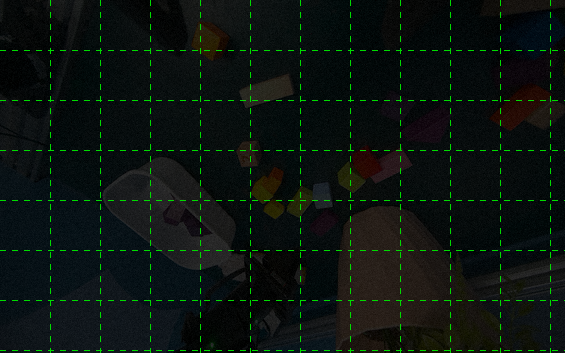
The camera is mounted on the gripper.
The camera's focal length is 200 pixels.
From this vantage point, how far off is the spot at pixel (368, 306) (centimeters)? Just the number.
23.5
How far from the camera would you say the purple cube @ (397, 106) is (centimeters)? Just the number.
25.5
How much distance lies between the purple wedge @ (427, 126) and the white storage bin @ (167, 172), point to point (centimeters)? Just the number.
40.1
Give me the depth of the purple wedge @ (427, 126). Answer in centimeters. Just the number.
25.3
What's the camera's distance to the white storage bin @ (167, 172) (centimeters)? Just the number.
34.2
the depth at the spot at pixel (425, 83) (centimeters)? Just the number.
25.0
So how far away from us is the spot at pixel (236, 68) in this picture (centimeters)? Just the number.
27.6
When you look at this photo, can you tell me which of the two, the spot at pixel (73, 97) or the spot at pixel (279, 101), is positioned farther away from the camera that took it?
spot at pixel (73, 97)
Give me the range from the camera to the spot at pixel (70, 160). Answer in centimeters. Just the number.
42.2
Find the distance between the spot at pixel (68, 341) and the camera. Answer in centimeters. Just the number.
38.2
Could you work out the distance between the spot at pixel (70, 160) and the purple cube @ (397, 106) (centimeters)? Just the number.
63.2
